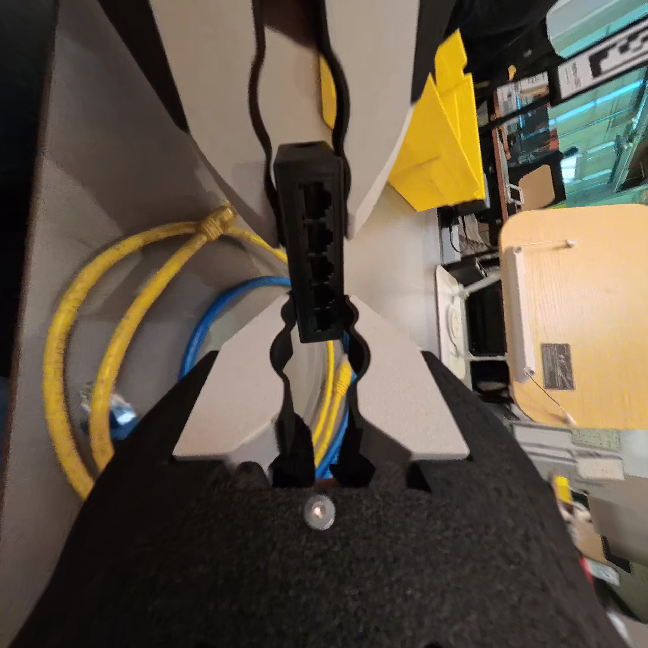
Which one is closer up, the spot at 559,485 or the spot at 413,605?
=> The spot at 413,605
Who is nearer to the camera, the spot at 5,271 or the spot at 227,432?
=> The spot at 227,432
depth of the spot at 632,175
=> Approximately 457.2 cm
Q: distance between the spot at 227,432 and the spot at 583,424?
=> Approximately 52.6 cm
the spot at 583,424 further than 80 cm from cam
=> Nope
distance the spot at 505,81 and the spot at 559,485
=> Approximately 438.0 cm
